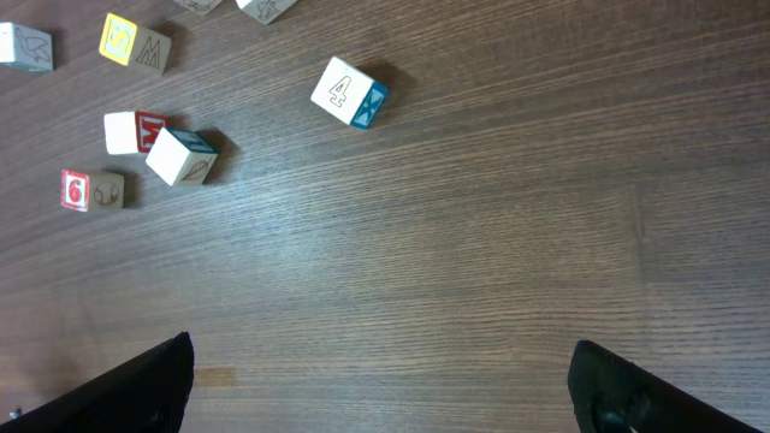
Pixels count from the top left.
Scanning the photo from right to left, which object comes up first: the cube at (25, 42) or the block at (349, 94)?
the block
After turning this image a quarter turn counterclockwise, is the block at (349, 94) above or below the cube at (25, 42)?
above
